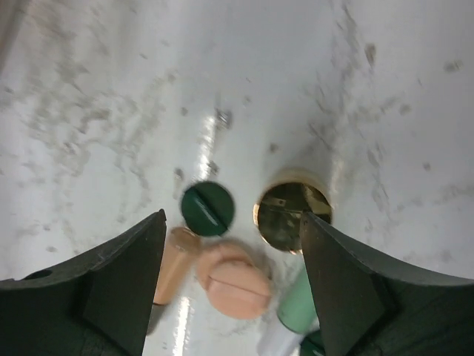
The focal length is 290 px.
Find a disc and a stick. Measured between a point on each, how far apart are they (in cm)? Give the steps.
Disc: at (209, 208), depth ≈ 26.0 cm
Stick: at (175, 265), depth ≈ 25.9 cm
Gap in the image plane ≈ 6.0 cm
Depth gap = 26.0 - 25.9 = 0.1 cm
Distance = sqrt(gap in the image plane^2 + depth gap^2) = sqrt(6.0^2 + 0.1^2) = 6.0 cm
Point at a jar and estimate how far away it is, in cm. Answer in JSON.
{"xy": [292, 216], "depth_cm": 20.6}
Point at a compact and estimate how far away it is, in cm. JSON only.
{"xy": [234, 279], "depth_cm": 25.2}
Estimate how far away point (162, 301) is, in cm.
27.1
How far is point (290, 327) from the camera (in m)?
0.246
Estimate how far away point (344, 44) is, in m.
0.217
